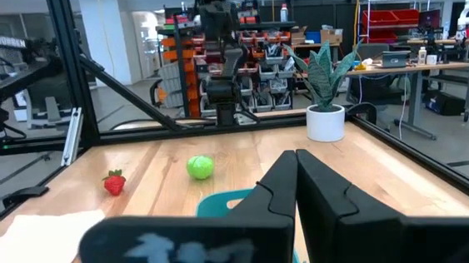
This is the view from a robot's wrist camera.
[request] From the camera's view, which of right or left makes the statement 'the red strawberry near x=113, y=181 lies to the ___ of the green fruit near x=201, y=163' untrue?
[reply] right
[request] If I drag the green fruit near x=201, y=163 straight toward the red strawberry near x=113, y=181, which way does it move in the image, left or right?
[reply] left
